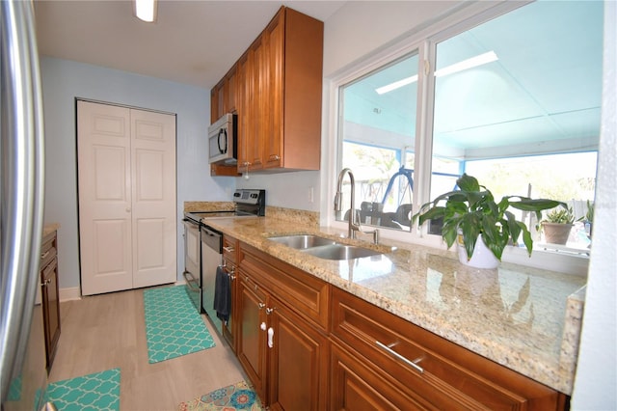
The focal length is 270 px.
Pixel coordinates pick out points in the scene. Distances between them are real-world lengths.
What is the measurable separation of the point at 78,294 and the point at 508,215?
12.7 feet

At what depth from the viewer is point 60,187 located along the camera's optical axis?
280 cm

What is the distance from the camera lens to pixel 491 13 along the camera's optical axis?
3.88 ft

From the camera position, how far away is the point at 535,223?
1120mm

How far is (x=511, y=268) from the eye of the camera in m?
1.06

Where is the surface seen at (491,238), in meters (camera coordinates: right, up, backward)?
(0.64, -0.12, -0.96)

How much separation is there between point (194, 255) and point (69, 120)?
1.91 m

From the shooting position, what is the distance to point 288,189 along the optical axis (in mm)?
2551

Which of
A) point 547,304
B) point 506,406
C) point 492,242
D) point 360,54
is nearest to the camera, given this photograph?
point 506,406

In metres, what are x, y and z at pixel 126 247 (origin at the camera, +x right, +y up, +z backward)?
(-2.10, -0.48, -3.15)

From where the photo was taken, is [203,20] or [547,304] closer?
[547,304]

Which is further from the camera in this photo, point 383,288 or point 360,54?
point 360,54

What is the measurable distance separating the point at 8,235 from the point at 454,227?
1161 mm

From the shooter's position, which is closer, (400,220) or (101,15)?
(400,220)

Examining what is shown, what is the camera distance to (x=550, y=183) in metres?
1.07

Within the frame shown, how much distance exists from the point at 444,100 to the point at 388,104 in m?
0.41

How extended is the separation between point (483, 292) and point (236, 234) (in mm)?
1319

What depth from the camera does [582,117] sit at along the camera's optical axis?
990 millimetres

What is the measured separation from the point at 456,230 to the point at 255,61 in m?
2.06

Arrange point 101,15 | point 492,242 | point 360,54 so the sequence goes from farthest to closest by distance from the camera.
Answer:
1. point 101,15
2. point 360,54
3. point 492,242

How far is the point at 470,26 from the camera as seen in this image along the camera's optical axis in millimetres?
1267

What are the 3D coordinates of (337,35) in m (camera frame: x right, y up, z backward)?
(0.20, 1.18, -1.89)

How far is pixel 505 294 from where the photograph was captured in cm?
78
